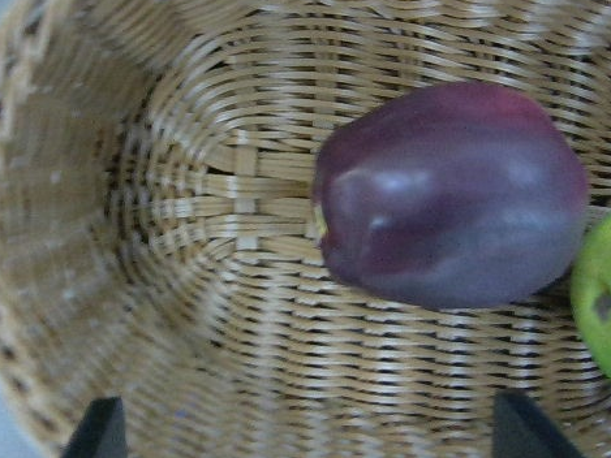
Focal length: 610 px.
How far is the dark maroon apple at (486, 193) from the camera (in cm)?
20.0
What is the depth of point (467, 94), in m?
0.199
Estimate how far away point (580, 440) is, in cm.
27.1
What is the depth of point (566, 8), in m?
0.233
